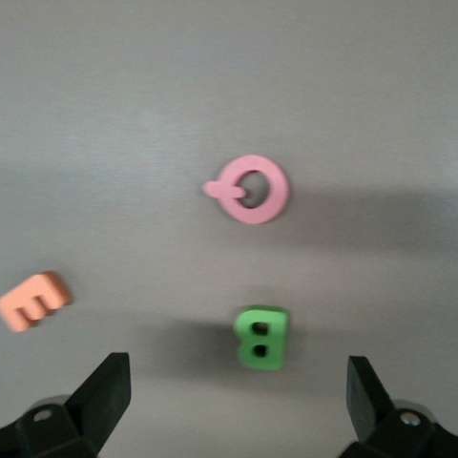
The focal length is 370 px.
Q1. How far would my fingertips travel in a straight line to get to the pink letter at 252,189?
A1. 8.6 centimetres

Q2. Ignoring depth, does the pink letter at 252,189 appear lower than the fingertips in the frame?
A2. no

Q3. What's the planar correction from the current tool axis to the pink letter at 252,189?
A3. 0.5 centimetres right, then 8.2 centimetres up

